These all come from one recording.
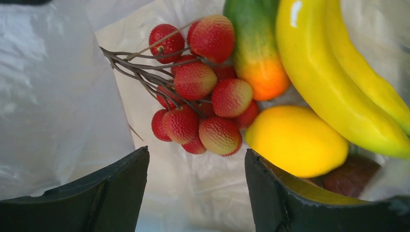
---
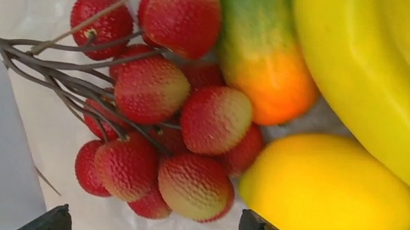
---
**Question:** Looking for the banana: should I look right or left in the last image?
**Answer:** Right.

